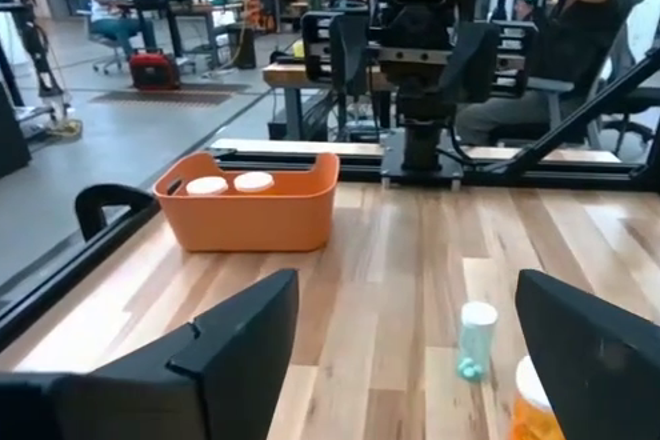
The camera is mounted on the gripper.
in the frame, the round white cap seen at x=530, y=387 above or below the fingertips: below
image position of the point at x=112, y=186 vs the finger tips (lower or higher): higher
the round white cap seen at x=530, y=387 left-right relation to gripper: right
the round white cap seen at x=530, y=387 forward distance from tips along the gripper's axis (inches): 4.4
